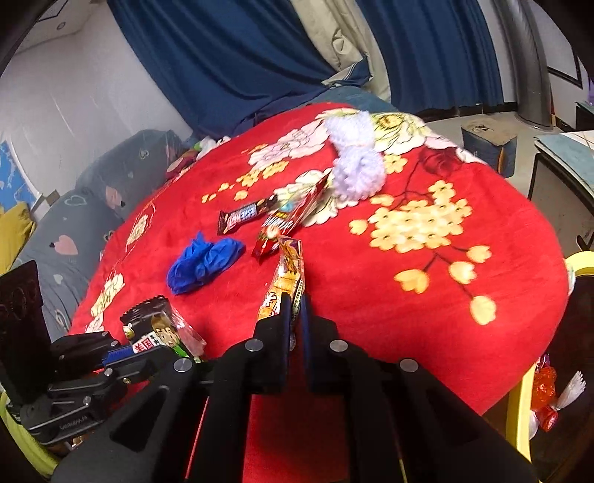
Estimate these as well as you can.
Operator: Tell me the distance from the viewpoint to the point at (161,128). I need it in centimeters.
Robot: 153.5
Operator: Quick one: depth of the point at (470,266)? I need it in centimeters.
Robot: 11.0
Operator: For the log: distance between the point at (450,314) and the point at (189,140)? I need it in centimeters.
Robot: 203.3
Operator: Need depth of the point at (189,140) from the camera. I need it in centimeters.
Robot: 163.1
